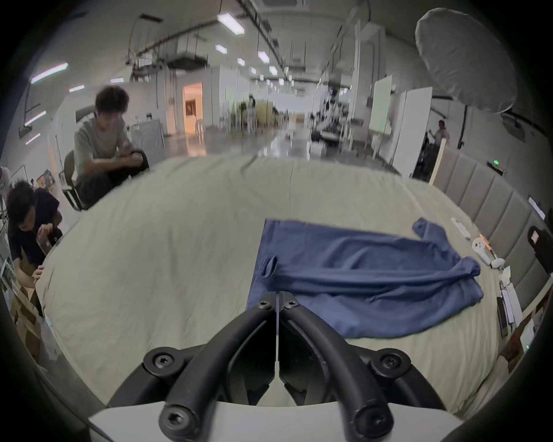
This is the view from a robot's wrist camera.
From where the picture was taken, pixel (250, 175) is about 62 cm away.
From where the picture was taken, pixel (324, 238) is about 35 cm away.
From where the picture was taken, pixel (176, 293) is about 22 cm away.
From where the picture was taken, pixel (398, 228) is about 41 cm away.
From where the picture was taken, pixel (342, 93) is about 478 cm away.
